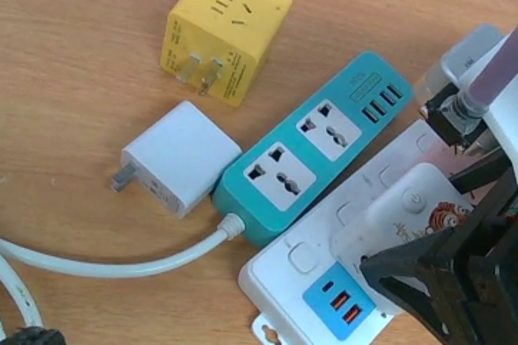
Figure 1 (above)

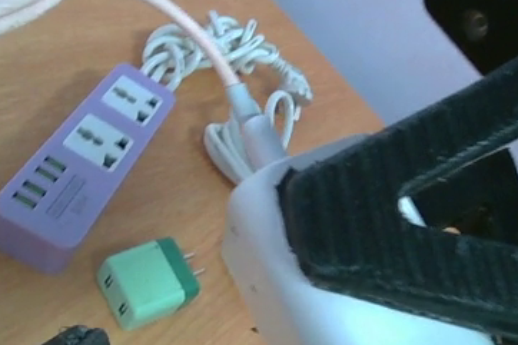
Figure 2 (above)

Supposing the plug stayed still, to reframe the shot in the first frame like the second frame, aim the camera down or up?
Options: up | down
up
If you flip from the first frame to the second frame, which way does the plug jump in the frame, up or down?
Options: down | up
down
